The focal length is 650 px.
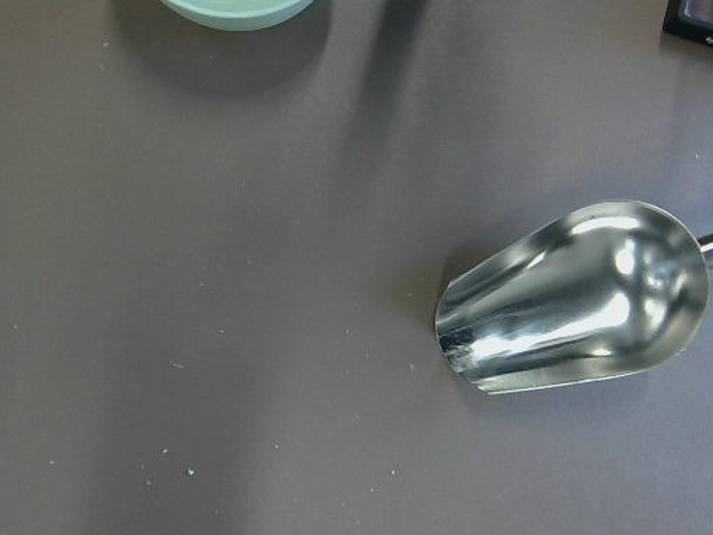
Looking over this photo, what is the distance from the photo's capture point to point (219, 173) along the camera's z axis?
1.306 ft

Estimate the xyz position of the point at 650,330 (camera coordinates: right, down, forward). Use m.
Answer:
(0.171, 0.037, 0.381)

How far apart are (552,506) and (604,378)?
8.4 centimetres

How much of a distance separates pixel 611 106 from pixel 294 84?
0.667ft

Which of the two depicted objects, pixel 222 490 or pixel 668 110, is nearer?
pixel 222 490

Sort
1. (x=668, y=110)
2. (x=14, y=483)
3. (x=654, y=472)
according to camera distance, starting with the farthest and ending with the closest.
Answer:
(x=668, y=110)
(x=654, y=472)
(x=14, y=483)

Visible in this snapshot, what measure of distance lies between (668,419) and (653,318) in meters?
0.072

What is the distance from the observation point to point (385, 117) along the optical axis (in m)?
0.412

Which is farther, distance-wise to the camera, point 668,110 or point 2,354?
point 668,110

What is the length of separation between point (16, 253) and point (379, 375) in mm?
229

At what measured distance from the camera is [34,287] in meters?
0.380

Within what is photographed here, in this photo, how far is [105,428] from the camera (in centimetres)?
37.4

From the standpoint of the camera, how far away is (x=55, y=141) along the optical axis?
0.391 metres

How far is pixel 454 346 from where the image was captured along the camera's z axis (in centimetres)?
39.2

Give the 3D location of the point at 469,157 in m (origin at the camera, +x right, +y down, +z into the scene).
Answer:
(0.071, -0.069, 0.413)

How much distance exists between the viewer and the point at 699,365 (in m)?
0.409

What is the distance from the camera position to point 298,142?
1.328 feet

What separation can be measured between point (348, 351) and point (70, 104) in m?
0.227

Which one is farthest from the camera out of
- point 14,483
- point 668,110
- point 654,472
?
point 668,110

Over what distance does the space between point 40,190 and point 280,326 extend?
6.53 inches

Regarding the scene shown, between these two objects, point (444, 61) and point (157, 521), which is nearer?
point (157, 521)

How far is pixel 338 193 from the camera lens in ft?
1.323

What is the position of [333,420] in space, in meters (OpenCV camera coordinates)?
(-0.014, 0.092, 0.387)
